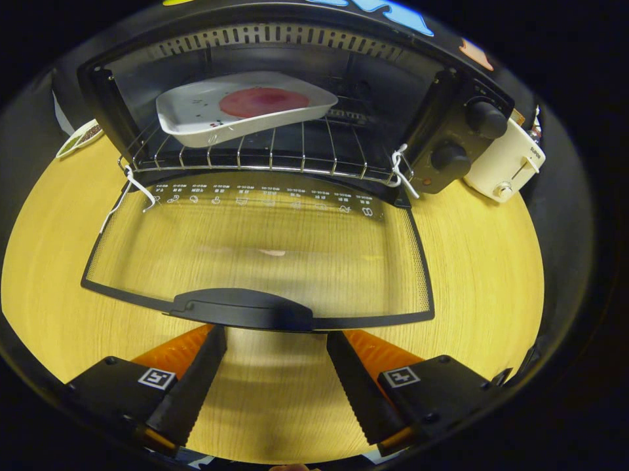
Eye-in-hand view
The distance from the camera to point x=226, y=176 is 20.9 cm.
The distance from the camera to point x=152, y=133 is 13.8 cm.
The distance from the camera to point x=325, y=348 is 13.4 cm.
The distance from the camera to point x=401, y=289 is 16.8 cm.
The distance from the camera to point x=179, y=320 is 12.5 cm.
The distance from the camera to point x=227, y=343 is 12.5 cm.
